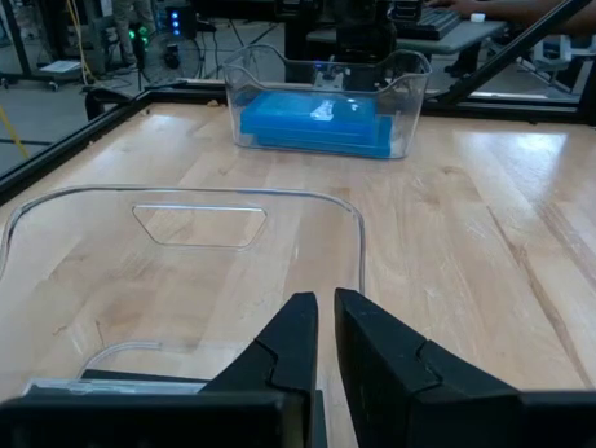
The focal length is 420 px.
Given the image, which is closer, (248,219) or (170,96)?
(248,219)

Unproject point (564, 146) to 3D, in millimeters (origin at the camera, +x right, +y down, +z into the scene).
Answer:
(381, -110, 609)

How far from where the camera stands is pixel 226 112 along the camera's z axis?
750 mm

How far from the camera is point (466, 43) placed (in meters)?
0.97

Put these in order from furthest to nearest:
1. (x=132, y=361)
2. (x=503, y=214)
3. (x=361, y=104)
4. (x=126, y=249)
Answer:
(x=361, y=104) > (x=503, y=214) > (x=126, y=249) > (x=132, y=361)

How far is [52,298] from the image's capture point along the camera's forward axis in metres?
0.32

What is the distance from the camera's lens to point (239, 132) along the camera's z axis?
1.950ft

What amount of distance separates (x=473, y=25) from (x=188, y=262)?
1189 millimetres

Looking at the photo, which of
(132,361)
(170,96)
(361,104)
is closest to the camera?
(132,361)

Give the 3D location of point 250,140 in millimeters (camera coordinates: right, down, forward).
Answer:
(-69, -118, 594)

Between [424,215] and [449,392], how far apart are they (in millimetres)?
398

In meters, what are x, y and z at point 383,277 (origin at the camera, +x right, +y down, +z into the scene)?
(0.071, 0.045, 0.351)

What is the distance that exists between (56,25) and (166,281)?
4.74 meters

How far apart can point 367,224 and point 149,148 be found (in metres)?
0.35

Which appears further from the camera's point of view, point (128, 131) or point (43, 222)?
point (128, 131)

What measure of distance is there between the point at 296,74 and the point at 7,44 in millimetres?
4860

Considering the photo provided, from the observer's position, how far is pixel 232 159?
562 millimetres

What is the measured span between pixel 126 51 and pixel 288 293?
438.9 cm

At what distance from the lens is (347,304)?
94 millimetres

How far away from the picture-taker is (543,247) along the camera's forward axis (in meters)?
0.39

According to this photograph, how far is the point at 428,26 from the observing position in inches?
38.22

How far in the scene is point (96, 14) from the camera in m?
3.93

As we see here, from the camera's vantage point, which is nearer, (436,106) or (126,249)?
(126,249)
